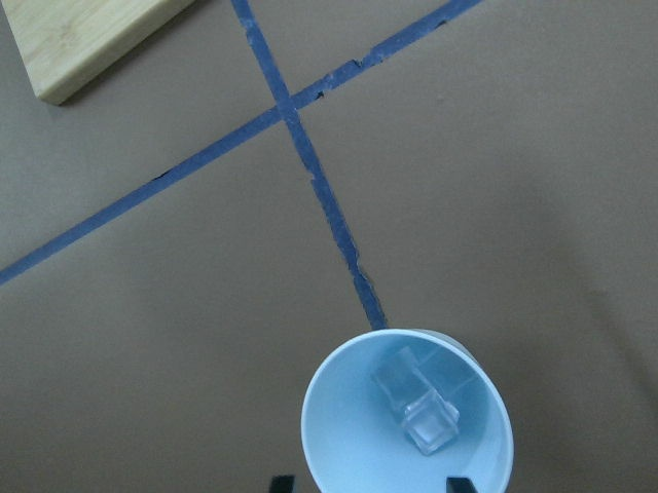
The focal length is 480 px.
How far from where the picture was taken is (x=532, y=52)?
0.789 ft

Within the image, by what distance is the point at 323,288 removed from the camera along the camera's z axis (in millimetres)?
271

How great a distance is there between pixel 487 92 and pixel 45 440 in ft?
1.20

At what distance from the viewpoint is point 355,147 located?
268mm

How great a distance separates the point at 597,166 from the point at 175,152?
243 millimetres

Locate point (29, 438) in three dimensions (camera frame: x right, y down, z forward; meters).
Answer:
(-0.215, 0.138, 0.338)

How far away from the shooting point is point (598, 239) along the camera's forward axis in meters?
0.23

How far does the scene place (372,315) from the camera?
262mm

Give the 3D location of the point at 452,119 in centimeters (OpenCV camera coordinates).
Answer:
(6.5, -6.6, 25.2)

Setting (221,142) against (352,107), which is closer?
(352,107)

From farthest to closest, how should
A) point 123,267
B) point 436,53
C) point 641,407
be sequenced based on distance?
point 123,267
point 436,53
point 641,407

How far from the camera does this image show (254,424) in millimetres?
282

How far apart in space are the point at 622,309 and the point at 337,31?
0.689ft

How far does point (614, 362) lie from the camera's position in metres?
0.22

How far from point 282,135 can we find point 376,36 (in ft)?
0.25

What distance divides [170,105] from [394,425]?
23.8cm

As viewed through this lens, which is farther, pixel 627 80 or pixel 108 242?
pixel 108 242

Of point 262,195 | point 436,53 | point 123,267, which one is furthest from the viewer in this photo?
point 123,267

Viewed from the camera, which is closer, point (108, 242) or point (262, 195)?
point (262, 195)

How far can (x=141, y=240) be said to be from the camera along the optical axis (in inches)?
12.31

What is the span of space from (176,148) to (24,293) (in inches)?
6.35

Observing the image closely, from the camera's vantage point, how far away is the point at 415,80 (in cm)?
25.9

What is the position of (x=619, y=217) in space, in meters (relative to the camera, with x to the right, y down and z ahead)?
(0.137, -0.013, 0.225)
